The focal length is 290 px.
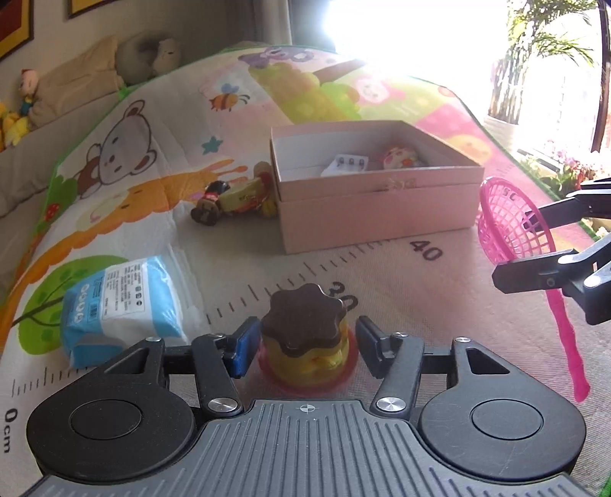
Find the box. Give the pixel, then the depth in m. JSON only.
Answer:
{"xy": [374, 191], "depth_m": 0.225}

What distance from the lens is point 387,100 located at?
1.648 ft

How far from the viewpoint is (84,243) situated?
287 millimetres

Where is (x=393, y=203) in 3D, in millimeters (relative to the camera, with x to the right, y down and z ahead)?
(76, -41, 234)

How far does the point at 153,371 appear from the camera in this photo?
69 mm

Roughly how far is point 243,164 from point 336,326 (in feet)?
1.26

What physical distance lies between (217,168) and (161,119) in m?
0.25

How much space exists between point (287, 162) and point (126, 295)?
297mm

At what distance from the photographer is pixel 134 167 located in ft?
1.73

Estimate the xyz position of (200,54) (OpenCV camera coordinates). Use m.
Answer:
(-0.496, -0.930, 1.043)

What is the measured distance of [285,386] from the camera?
0.416 feet

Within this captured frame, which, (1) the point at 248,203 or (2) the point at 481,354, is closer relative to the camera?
(2) the point at 481,354

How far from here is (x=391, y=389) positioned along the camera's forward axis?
6.7cm

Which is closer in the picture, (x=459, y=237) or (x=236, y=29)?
(x=459, y=237)

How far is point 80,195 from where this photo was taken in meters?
0.52

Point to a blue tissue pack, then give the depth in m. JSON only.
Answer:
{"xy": [122, 306], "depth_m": 0.152}

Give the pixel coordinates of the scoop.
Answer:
[514, 226]

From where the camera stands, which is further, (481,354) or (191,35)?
(191,35)

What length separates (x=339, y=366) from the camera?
123mm

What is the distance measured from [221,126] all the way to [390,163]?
0.35m

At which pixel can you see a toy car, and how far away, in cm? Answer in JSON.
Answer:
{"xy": [233, 199], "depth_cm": 29.6}
